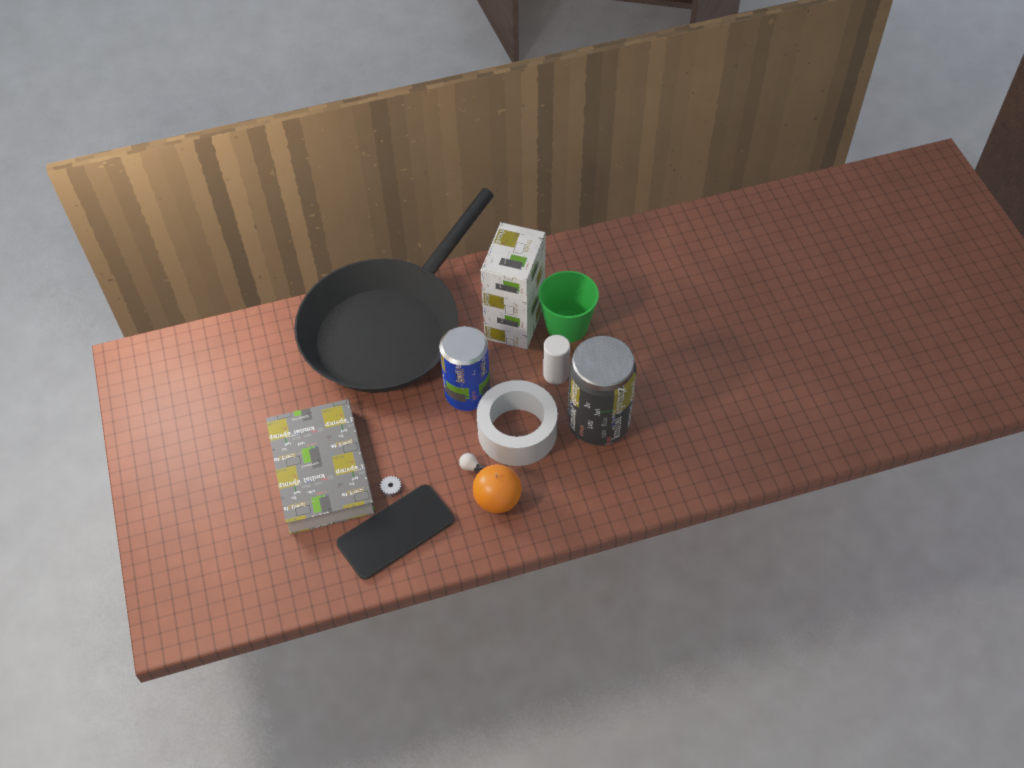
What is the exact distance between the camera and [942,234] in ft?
6.264

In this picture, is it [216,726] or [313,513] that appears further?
[216,726]

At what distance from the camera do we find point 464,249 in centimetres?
231.2

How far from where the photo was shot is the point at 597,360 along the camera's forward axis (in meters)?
1.599

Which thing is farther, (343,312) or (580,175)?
(580,175)

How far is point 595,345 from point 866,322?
46.7 centimetres

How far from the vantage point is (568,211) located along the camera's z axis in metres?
2.313

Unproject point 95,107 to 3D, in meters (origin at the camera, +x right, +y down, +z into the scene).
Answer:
(-1.027, -0.682, 2.986)

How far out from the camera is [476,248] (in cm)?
232.0

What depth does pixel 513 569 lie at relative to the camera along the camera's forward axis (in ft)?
5.250

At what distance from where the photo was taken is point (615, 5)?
3.174 m

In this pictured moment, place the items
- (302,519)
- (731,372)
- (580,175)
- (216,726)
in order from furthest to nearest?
(580,175) → (216,726) → (731,372) → (302,519)

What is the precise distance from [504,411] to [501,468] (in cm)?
13.7

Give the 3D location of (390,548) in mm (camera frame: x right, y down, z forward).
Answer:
(-161, 218, 1605)

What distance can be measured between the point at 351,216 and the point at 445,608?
2.397 ft

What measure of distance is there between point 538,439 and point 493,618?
663 mm

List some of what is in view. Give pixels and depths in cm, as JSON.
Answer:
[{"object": "bulb", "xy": [470, 463], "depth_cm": 166.2}, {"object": "cup", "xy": [568, 301], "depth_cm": 181.7}]

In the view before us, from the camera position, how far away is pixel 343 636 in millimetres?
2192
